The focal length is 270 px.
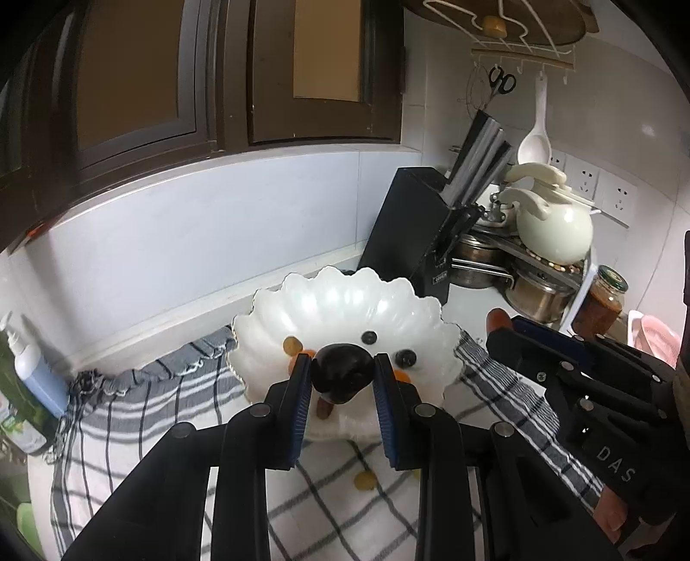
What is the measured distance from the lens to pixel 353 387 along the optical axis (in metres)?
0.110

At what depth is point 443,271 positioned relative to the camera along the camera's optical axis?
16.40 inches

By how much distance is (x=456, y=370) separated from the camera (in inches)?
10.32

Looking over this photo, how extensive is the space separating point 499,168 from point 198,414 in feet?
1.670

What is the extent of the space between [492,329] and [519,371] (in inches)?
1.19

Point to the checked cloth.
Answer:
[130, 440]

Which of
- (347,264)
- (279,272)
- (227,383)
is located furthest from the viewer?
(347,264)

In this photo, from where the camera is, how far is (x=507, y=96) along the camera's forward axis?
1.104ft

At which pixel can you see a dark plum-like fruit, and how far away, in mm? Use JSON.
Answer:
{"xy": [343, 373], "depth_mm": 107}

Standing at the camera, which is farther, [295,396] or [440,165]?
[440,165]

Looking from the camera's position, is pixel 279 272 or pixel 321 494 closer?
pixel 321 494

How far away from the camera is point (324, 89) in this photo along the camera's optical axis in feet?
1.268

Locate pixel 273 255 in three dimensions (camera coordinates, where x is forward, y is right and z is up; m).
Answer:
(0.422, -0.112, 0.062)

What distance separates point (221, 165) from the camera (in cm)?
29.8

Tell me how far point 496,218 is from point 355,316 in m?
0.326

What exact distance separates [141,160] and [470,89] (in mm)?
664

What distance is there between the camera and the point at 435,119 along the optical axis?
0.475 m

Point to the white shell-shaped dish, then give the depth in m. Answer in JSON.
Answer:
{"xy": [268, 332], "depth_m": 0.359}

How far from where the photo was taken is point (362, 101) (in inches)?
17.61

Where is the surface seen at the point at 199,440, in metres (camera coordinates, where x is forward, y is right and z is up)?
(0.063, -0.043, -0.044)
